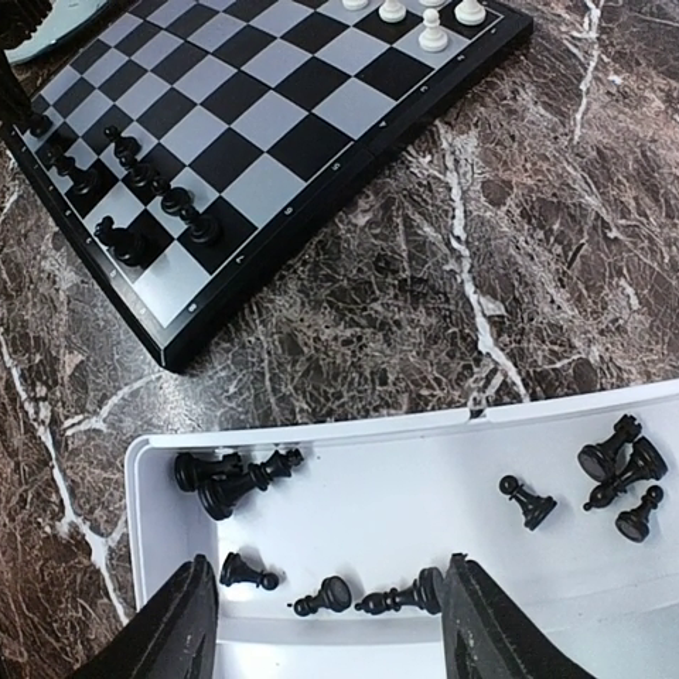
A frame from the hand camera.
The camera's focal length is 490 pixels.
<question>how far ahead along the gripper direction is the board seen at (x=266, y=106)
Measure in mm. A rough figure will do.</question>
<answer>210 mm</answer>
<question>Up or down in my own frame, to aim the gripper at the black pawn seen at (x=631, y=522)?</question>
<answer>Down</answer>
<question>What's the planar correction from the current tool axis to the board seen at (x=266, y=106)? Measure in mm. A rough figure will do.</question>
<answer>34 mm to the left; 98 mm up</answer>
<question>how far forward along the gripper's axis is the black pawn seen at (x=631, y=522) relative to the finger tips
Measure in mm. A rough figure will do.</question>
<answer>48 mm</answer>
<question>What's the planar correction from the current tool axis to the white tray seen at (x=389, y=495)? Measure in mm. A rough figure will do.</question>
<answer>25 mm to the right; 53 mm down</answer>
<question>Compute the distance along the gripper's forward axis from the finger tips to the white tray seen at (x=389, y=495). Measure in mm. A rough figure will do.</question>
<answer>83 mm</answer>
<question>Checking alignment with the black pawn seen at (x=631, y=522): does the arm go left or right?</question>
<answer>Right</answer>
